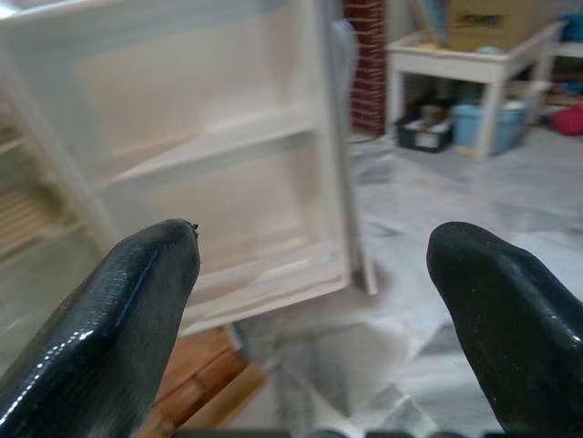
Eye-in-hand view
Is pixel <371, 297> nearer to the camera than pixel <10, 45>, or the other way round? Pixel <10, 45>
distance camera pixel <219, 135>
Measure in centimetres. A rough figure will do. Say it as you would aloud. Fifty-five centimetres
Which lies at the greater depth: pixel <197, 379> or pixel <463, 318>? Pixel <197, 379>
